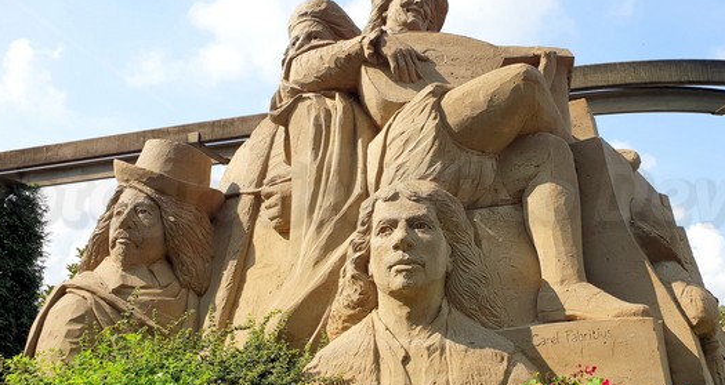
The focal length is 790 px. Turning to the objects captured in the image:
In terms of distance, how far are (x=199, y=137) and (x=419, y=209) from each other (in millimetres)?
6225

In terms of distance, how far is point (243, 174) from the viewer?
5.93 m

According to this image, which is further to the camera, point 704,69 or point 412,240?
point 704,69

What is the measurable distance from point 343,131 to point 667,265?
222 cm

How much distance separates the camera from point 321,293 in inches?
186

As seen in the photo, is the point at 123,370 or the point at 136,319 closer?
the point at 123,370

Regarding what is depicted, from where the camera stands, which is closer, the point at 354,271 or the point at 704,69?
the point at 354,271

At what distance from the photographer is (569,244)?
4422 millimetres

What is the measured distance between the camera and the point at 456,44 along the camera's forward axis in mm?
5556

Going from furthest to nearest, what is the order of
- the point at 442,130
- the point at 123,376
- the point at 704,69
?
the point at 704,69 → the point at 442,130 → the point at 123,376

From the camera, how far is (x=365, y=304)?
14.1ft

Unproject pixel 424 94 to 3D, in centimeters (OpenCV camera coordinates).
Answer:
(38, -60, 489)

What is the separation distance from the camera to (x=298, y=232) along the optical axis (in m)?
5.10

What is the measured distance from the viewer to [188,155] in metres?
5.75

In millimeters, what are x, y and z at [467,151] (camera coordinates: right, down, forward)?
(632, -249, 4761)

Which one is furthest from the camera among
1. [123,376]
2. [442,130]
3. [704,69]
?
[704,69]

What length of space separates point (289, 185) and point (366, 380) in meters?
1.89

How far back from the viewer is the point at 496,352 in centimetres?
383

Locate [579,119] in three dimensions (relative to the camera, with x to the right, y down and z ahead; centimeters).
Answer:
(173, -59, 630)

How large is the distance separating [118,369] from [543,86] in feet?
9.45

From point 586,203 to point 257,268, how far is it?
7.21 ft

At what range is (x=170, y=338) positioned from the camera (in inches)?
189

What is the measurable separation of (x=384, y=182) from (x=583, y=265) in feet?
4.12
